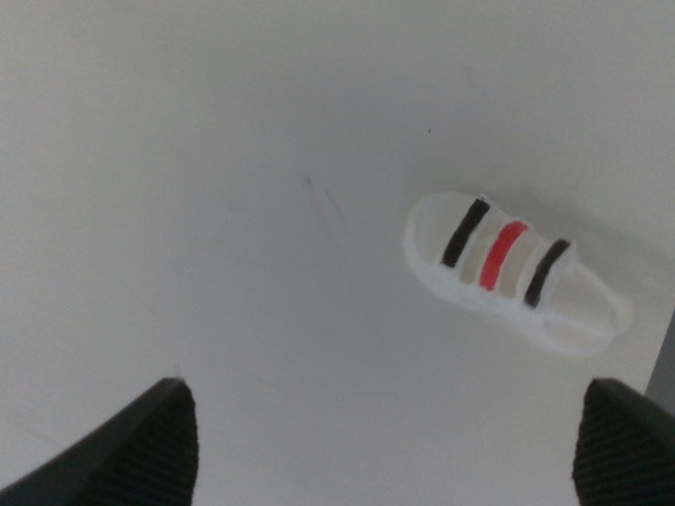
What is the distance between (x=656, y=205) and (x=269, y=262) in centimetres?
23.4

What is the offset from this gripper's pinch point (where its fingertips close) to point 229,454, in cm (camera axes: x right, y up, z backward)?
(-6.3, -6.8, -20.1)

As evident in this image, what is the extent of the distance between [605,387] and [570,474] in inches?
10.50

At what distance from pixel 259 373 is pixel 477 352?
11.9 centimetres

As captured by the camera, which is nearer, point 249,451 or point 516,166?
point 249,451

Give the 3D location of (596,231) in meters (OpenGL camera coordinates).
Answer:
(0.152, 0.013, -0.371)

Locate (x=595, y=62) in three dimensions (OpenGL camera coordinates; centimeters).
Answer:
(16.0, 11.8, -39.3)

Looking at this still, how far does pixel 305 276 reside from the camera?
34.1 centimetres

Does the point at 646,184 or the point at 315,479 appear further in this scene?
the point at 646,184

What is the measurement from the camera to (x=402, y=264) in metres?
0.350

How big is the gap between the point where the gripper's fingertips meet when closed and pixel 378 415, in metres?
0.222

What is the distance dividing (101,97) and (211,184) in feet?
0.244

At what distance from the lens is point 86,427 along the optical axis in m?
0.311

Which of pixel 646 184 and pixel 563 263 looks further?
pixel 646 184

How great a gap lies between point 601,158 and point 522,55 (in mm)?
78

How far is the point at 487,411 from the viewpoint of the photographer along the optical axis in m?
0.343

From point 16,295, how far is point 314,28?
0.216 metres

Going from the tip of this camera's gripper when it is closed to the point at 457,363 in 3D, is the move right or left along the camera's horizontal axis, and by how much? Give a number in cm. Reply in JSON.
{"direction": "right", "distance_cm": 5.6}

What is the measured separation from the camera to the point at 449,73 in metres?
0.377

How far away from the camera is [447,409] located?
34.0 cm

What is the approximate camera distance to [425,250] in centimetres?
34.9

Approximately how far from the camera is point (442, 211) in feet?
1.165

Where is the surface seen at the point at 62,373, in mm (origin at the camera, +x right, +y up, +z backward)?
(-134, -59, -314)

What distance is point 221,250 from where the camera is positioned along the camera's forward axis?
0.337 meters

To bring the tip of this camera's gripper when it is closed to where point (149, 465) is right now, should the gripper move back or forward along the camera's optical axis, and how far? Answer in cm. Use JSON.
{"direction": "back", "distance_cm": 2.3}
